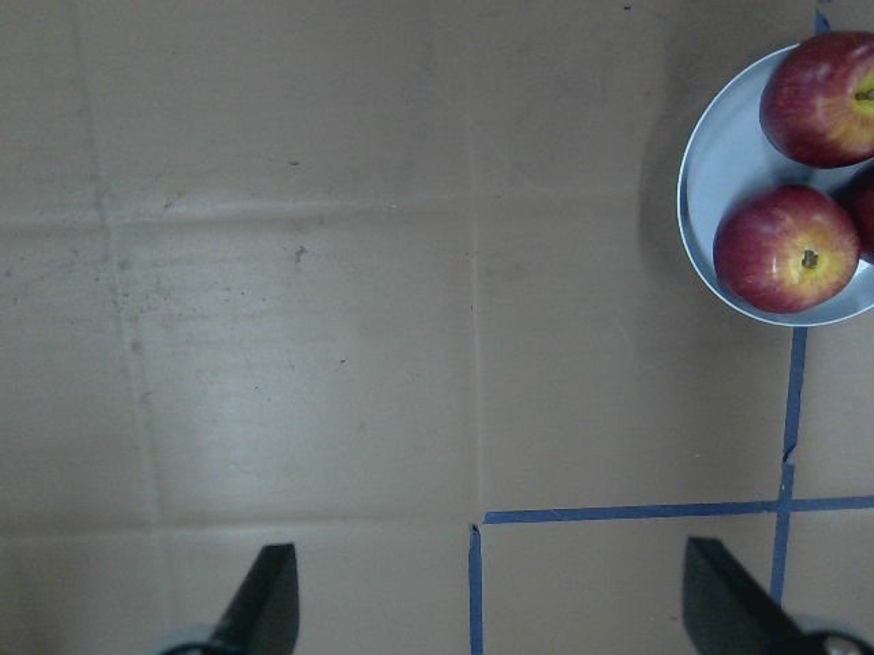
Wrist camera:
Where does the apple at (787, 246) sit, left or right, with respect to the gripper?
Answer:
right
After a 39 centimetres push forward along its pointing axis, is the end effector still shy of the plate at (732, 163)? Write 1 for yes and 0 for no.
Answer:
0
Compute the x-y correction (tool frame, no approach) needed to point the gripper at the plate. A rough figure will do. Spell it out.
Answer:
right: eighteen centimetres, then up: fourteen centimetres
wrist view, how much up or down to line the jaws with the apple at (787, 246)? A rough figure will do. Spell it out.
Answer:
up: eight centimetres
